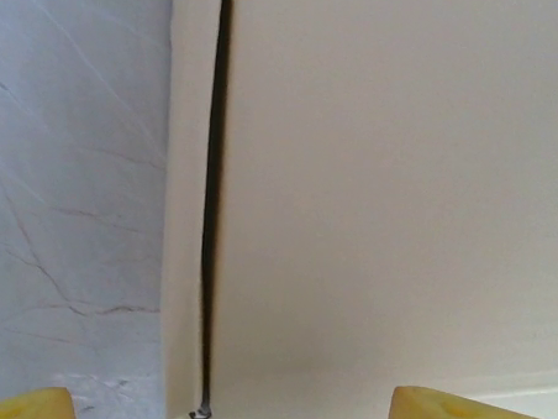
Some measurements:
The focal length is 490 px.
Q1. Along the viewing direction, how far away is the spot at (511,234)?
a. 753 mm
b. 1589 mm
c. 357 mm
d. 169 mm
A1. d. 169 mm

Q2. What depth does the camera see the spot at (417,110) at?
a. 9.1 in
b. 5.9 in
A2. b. 5.9 in

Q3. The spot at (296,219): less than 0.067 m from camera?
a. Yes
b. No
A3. b. No

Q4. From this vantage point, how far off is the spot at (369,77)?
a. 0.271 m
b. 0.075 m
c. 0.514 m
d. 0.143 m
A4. d. 0.143 m

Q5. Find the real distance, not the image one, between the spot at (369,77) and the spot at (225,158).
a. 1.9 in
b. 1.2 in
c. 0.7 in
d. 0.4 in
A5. a. 1.9 in

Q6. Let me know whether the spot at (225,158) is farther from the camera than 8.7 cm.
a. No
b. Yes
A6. b. Yes

